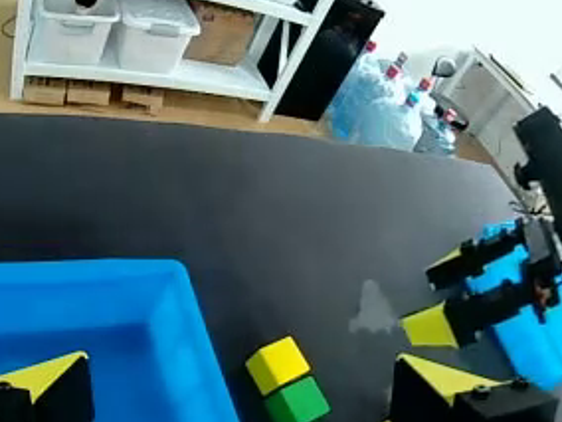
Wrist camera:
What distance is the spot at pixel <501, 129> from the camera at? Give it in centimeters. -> 296.5 cm from the camera.
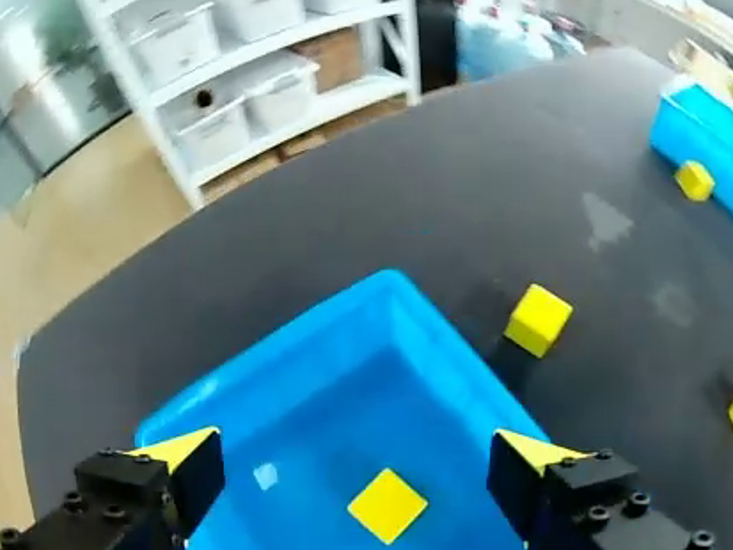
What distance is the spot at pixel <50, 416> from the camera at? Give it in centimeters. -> 23.5 cm from the camera.
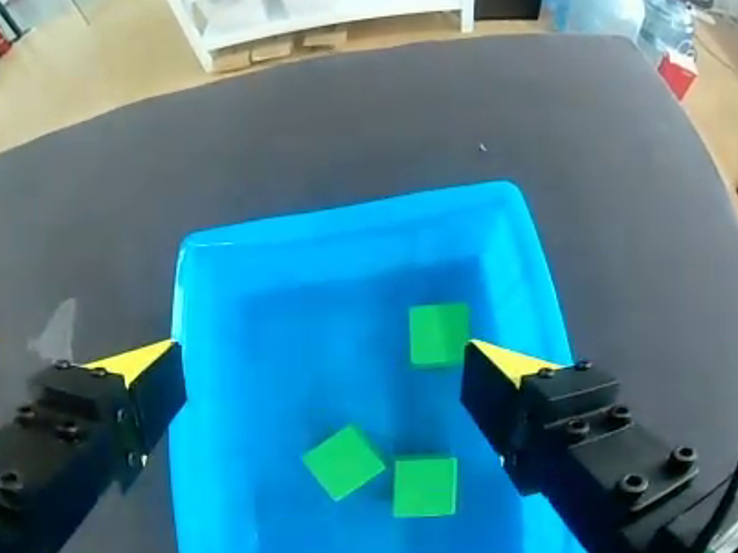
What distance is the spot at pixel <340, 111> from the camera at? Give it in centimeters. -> 28.8 cm from the camera.
